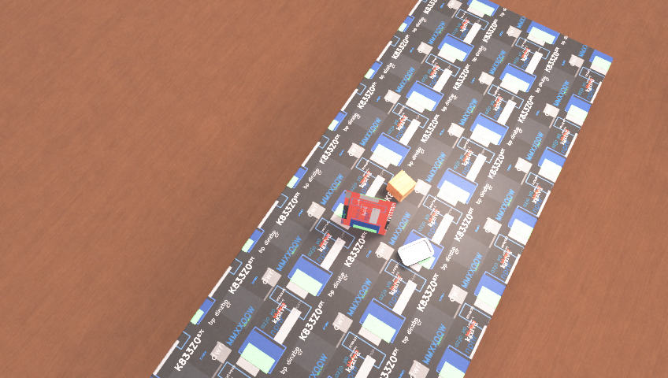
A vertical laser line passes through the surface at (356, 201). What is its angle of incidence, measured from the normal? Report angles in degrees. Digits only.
79

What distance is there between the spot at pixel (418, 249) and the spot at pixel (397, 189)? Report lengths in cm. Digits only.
14

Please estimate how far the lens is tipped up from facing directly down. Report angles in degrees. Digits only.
22

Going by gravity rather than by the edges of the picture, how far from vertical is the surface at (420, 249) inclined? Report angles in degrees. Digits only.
90

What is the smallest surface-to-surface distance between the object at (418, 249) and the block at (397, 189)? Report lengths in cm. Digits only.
10

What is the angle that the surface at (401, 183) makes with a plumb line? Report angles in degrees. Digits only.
90

